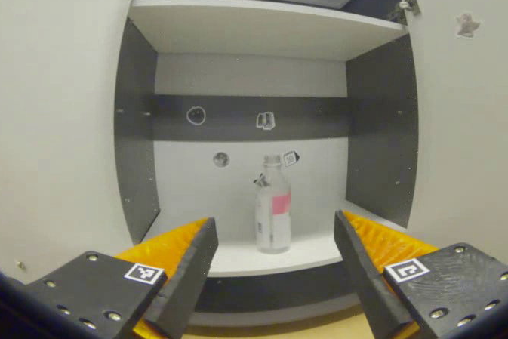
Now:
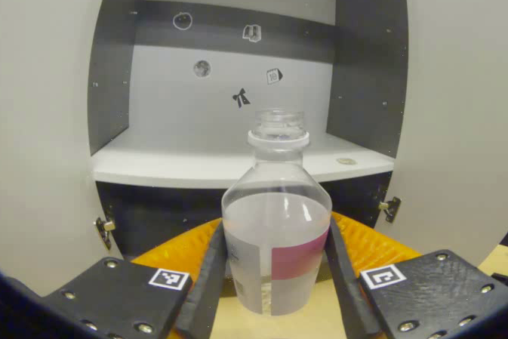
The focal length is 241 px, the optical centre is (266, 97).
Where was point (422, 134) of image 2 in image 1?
[431, 217]
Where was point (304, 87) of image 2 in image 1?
[321, 165]
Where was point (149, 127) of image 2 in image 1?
[178, 214]
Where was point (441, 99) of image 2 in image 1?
[450, 187]
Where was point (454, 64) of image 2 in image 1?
[463, 154]
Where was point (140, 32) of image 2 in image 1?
[157, 128]
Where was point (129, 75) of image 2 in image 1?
[152, 170]
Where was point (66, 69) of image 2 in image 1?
[99, 217]
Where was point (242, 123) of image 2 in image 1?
hidden
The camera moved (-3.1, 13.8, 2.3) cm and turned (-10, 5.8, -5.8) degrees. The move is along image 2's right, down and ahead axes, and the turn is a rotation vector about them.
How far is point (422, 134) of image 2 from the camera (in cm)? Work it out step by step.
Match in image 1: (431, 217)
Lens distortion: too large to triangulate
Depth by eye ≈ 35.2 cm
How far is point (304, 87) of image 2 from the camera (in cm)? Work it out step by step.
Match in image 1: (321, 165)
Lens distortion: too large to triangulate
Depth by eye ≈ 65.4 cm
